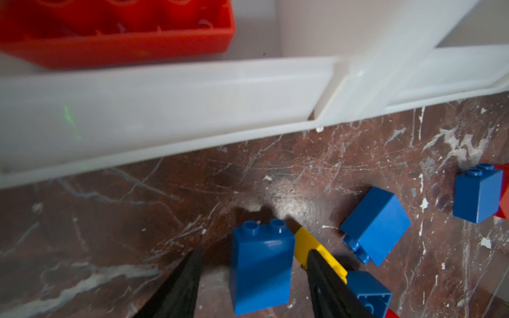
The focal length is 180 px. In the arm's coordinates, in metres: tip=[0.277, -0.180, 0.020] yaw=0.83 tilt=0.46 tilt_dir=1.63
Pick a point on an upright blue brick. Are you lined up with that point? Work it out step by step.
Upright blue brick: at (262, 264)
Where the gripper would land: (253, 259)
Gap right in the picture ≈ 0.003 m
Gap up in the picture ≈ 0.000 m
Picture right, in the arm's axes = (cos(yaw), sin(yaw)) = (cos(0.83), sin(0.83)) = (0.675, 0.738)
Picture up, in the arm's axes = (-sin(yaw), cos(yaw)) = (-0.738, 0.675)
Move = gap right * picture right + gap up * picture up = 0.003 * (0.675, 0.738) + 0.000 * (-0.738, 0.675) = (0.002, 0.002) m
New position = tip + move = (0.277, -0.180) + (0.002, 0.002) = (0.279, -0.178) m
Length of the move = sqrt(0.002^2 + 0.002^2) = 0.003 m
Lined up (within 0.02 m)? 0.003 < 0.02, so yes
